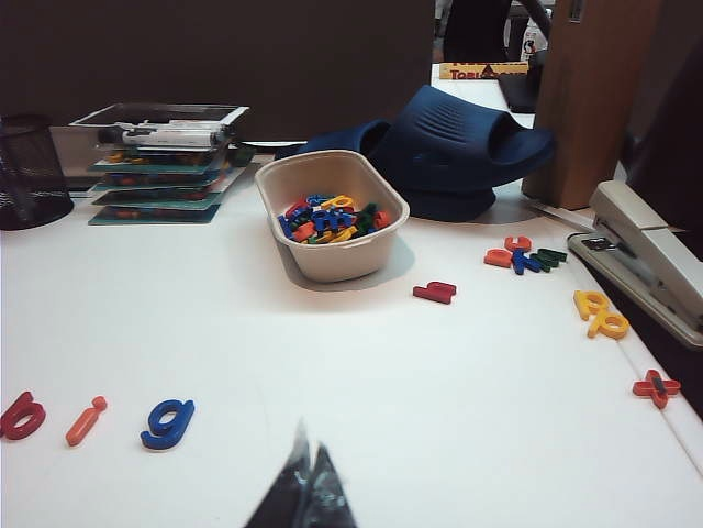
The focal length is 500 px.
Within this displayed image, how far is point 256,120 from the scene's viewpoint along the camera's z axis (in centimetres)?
68.3

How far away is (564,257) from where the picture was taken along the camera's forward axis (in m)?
0.445

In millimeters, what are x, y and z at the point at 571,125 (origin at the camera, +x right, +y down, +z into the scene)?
(211, -134, 495)

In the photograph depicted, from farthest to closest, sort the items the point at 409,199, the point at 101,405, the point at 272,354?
the point at 409,199 → the point at 272,354 → the point at 101,405

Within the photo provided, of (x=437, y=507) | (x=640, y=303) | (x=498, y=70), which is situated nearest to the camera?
(x=437, y=507)

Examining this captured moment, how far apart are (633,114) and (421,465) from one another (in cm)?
45.8

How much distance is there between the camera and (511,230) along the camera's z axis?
1.652 ft

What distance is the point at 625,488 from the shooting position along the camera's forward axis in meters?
0.253

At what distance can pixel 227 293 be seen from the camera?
0.414 meters

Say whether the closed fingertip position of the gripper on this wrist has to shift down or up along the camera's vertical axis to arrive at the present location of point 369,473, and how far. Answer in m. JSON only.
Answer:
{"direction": "down", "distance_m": 0.074}

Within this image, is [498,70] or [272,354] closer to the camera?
[272,354]

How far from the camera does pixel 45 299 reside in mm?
411

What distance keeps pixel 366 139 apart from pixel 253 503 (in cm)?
41.1

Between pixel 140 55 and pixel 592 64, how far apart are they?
534mm

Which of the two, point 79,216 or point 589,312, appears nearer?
point 589,312

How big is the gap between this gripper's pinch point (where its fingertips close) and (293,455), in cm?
19.3

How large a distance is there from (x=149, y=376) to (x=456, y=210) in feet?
1.073

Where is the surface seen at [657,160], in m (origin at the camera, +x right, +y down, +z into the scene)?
(0.309, -0.105, 0.518)

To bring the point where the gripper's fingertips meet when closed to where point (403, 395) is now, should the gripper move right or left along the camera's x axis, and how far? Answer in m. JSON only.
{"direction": "right", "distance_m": 0.037}

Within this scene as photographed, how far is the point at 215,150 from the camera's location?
0.571 m

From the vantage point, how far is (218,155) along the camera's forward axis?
0.583m

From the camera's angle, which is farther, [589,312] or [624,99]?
[624,99]

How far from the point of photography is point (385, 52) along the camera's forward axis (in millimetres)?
634

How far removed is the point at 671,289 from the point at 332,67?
1.543 ft

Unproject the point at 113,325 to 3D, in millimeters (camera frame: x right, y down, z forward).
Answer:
(-185, 47, 380)

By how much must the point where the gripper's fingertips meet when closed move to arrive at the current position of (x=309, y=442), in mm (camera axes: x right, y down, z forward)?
(-18, 64, 185)

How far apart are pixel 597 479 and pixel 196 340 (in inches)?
10.51
